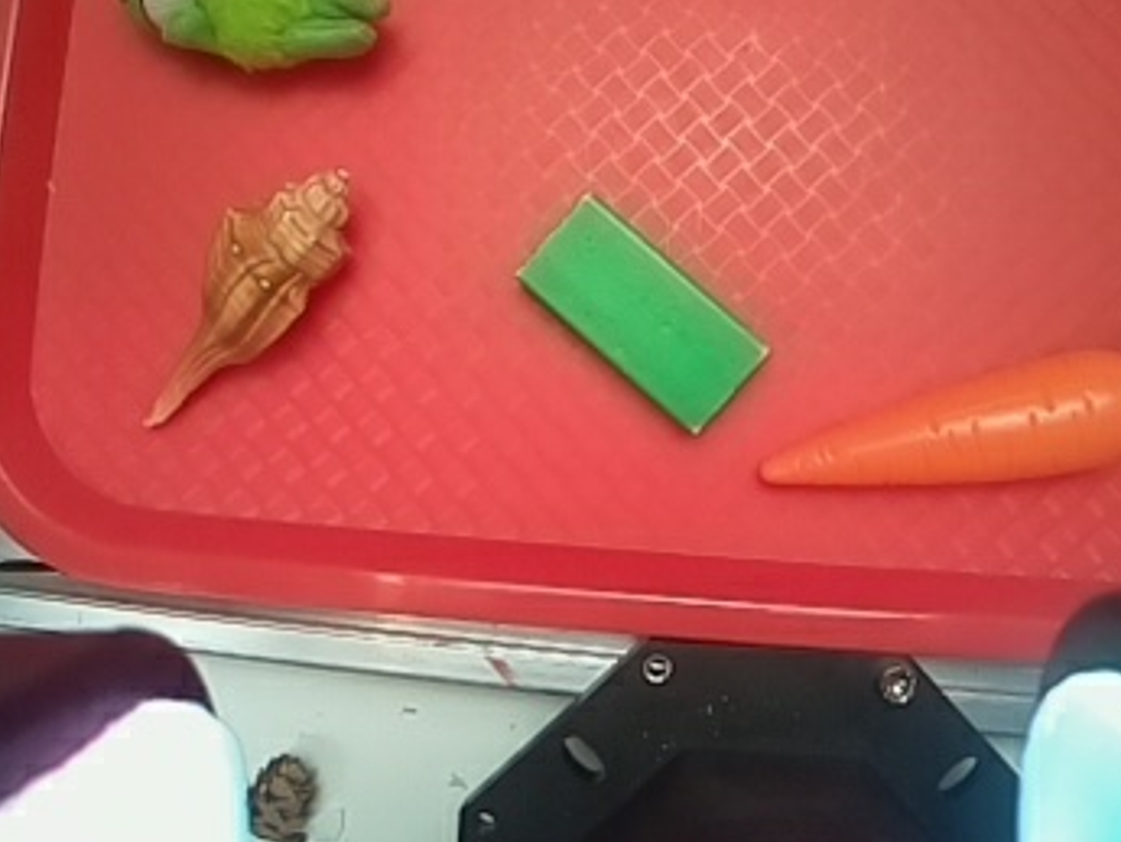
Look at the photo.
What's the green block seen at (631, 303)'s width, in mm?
About 29 mm.
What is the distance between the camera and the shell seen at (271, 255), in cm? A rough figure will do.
About 26 cm.
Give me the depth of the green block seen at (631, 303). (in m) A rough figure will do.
About 0.27 m.
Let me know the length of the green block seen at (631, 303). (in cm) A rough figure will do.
About 6 cm.
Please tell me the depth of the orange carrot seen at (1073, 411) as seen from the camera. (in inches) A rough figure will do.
About 10 in.
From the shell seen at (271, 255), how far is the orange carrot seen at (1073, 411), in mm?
About 198 mm.
